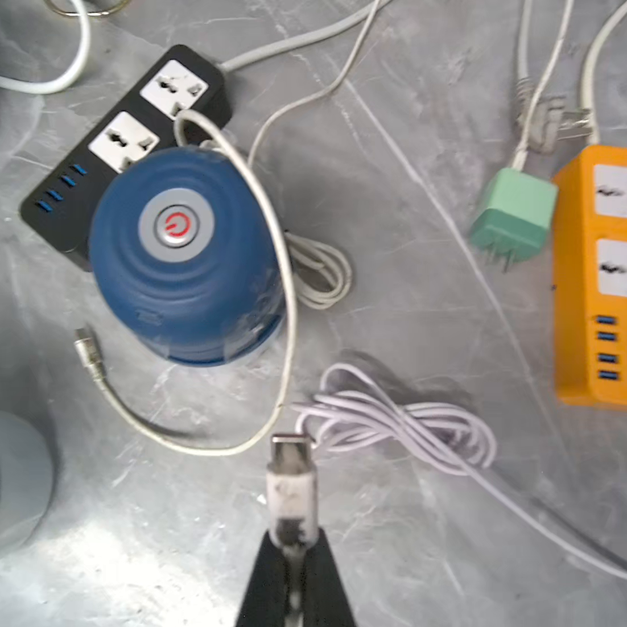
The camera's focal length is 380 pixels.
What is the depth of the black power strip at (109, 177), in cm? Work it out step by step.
Actual size ≈ 16.0 cm
Edges: (49, 243), (214, 65)
Apparent size = √((214 − 49)² + (243 − 65)²) = 243 px
Distance from the camera = focal length × actual size / apparent size = 380 × 16.0 / 243 = 25.0 cm
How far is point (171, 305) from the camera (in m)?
0.15
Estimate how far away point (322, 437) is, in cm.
24.3
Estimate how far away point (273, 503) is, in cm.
8.0
